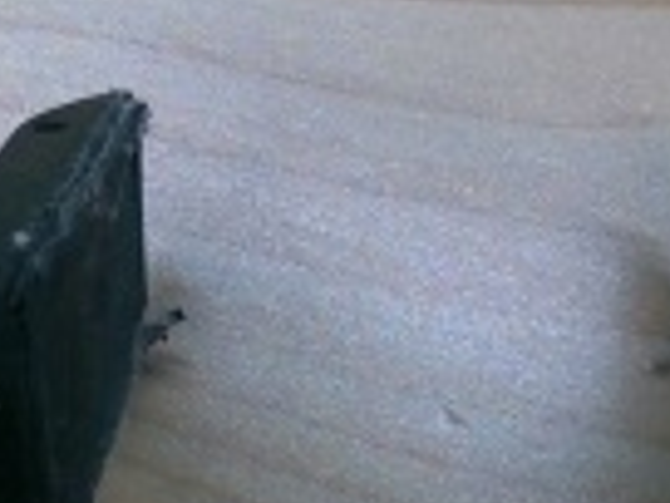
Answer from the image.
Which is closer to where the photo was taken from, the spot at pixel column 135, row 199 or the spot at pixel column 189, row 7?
spot at pixel column 135, row 199

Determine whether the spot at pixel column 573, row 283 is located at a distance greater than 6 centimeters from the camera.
yep

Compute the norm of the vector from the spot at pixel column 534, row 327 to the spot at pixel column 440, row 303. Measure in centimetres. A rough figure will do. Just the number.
1

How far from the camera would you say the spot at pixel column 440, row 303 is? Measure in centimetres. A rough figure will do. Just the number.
11

